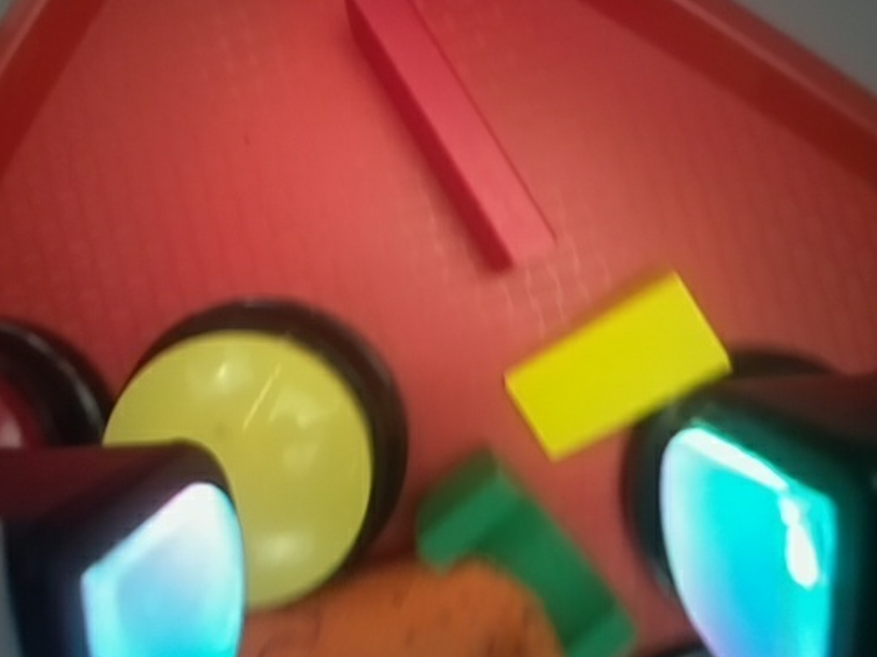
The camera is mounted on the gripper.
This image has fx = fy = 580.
Question: How wide should I open the fingers to get around the yellow wedge block at pixel 649,350 in millimeters? Reply in plain English.
Answer: Side to side, the width of the yellow wedge block at pixel 649,350 is about 31 millimeters.

Question: How long is the yellow wedge block at pixel 649,350 in actual size in millimeters? Reply in plain English.
Answer: The estimate for the length of the yellow wedge block at pixel 649,350 is 60 millimeters.

Question: Checking: how far is the yellow button at pixel 261,401 from the green block at pixel 477,514 in millimeters? Reply in plain English.
Answer: A string stretched from the yellow button at pixel 261,401 to the green block at pixel 477,514 would measure 63 millimeters.

Question: What is the distance between the camera and the green block at pixel 477,514 in millimeters? Reply in plain English.
Answer: In camera coordinates, the green block at pixel 477,514 has a depth of 149 millimeters.

